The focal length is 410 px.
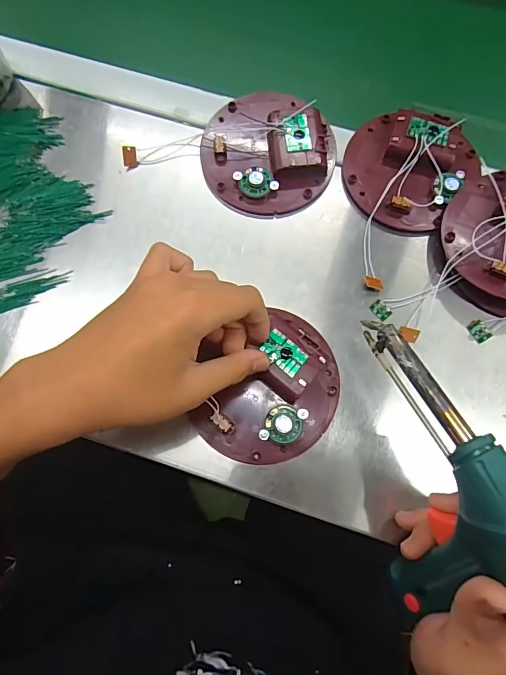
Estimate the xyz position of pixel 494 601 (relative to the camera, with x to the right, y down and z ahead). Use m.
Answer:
(0.116, 0.127, 0.195)

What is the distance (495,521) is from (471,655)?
0.246 feet

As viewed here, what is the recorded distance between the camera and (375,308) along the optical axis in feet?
1.122

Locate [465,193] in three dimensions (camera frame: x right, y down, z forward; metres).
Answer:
(0.184, -0.125, 0.352)

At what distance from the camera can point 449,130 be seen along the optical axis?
1.179 ft

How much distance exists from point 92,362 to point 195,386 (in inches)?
2.57

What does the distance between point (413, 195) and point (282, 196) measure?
0.118 metres

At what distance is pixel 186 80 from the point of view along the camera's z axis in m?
1.238

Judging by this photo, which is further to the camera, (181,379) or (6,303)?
(6,303)

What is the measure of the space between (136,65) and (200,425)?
1.240 metres

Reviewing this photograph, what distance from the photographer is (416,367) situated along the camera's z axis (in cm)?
24.7

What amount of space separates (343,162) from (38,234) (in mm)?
283

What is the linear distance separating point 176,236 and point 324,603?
370mm

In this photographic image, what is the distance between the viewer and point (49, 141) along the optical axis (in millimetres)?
385

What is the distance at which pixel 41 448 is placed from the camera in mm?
228

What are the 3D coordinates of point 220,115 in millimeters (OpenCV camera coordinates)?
(-31, -208, 381)

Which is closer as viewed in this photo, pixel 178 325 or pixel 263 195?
pixel 178 325

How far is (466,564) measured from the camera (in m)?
0.228

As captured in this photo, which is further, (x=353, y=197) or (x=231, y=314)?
(x=353, y=197)

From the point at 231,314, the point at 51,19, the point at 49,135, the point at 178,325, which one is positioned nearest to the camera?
the point at 178,325

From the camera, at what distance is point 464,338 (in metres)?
0.340

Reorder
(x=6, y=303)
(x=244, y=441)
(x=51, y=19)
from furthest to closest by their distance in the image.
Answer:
1. (x=51, y=19)
2. (x=6, y=303)
3. (x=244, y=441)

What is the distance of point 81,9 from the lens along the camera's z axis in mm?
1014
